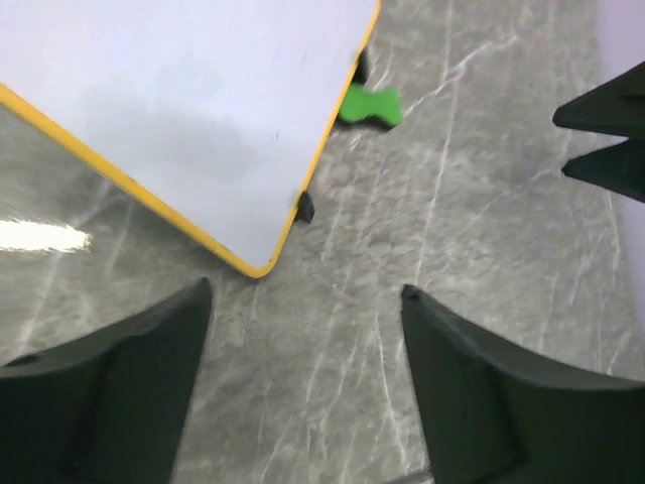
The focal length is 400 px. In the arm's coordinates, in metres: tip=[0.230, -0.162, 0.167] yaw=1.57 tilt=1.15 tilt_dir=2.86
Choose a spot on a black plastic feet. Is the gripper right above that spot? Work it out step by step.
Black plastic feet: pixel (305, 212)
Spot straight below the gripper: (196, 303)
Error right in the image ≈ 0.070 m
Error up in the image ≈ 0.071 m
Image right, in the arm's axes = (cos(yaw), sin(yaw)) = (cos(1.57), sin(1.57)) = (0.001, 1.000)
Image up, in the arm's axes = (-sin(yaw), cos(yaw)) = (-1.000, 0.001)
Move = error right * image right + error up * image up = 0.070 * (0.001, 1.000) + 0.071 * (-1.000, 0.001) = (-0.071, 0.070) m
Goal = tip + move = (0.230, -0.162) + (-0.071, 0.070) = (0.159, -0.092) m
Length of the move = sqrt((-0.071)^2 + 0.070^2) = 0.100 m
Lined up (within 0.02 m)? 0.100 >= 0.02, so no
